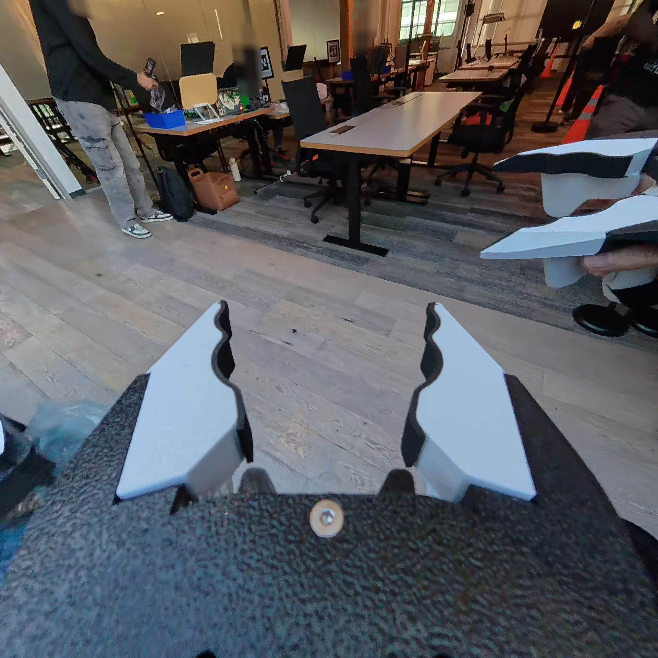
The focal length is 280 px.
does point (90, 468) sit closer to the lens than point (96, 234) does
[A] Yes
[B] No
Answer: A
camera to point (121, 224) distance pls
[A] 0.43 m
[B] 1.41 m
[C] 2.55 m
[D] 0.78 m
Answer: C
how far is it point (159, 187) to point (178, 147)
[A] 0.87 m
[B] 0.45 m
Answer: B
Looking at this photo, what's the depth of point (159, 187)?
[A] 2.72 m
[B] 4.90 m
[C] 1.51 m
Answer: A
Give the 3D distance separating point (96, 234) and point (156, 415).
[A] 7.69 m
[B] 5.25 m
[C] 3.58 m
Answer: C
